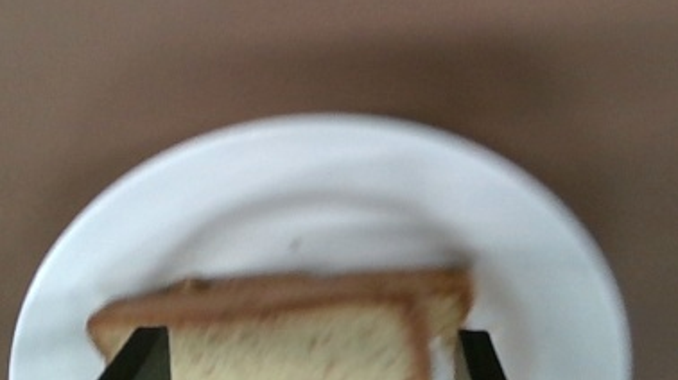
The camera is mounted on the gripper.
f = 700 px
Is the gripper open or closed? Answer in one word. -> Open
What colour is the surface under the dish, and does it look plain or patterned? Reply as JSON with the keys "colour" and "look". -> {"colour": "brown", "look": "plain"}
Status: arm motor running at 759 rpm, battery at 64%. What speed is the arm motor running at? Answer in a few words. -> 759 rpm
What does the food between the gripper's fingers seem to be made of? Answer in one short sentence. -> It seems to be made of sliced bread with a brown crust.
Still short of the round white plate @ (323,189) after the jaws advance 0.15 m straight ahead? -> no
